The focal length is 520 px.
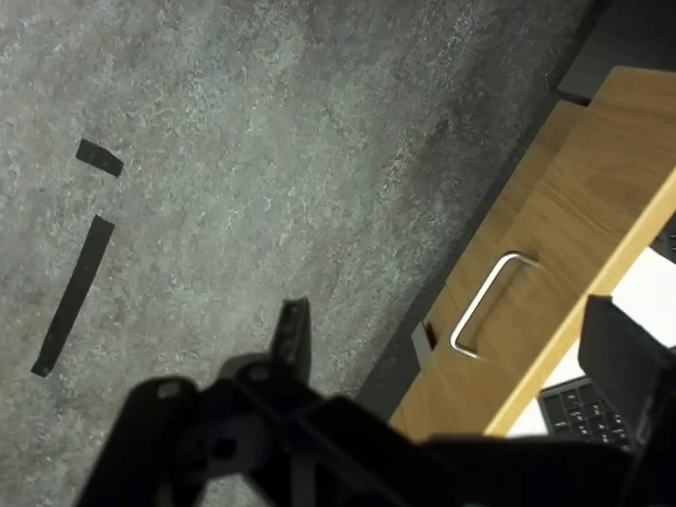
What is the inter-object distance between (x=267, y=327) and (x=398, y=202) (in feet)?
1.56

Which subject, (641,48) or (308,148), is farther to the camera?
(308,148)

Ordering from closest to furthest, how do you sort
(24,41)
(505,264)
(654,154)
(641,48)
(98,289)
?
(654,154) < (505,264) < (641,48) < (24,41) < (98,289)

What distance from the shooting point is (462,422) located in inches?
17.72

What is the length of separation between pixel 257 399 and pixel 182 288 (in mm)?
1263

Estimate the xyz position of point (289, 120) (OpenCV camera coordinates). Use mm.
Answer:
(-109, -296, 1153)

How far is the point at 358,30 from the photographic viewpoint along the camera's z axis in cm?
108.2

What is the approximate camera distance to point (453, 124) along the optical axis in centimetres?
116.0

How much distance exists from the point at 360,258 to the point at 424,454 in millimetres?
1203

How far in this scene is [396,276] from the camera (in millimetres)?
1307

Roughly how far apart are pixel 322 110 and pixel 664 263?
81.7 centimetres

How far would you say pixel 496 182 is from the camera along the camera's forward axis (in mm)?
1216

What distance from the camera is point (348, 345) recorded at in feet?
4.55

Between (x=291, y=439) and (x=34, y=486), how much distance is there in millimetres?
1823

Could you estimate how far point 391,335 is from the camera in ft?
4.52

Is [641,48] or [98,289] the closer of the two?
[641,48]

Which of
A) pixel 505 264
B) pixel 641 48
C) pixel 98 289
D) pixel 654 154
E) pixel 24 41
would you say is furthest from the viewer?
pixel 98 289

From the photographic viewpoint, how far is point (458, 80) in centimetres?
112.4

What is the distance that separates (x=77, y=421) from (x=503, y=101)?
1.40 m

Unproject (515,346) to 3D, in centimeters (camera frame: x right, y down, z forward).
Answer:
(14.5, 7.6, 42.1)

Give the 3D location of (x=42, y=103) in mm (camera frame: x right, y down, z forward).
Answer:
(-641, -327, 1131)

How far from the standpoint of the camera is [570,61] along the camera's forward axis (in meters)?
1.11

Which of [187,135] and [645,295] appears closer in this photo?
[645,295]
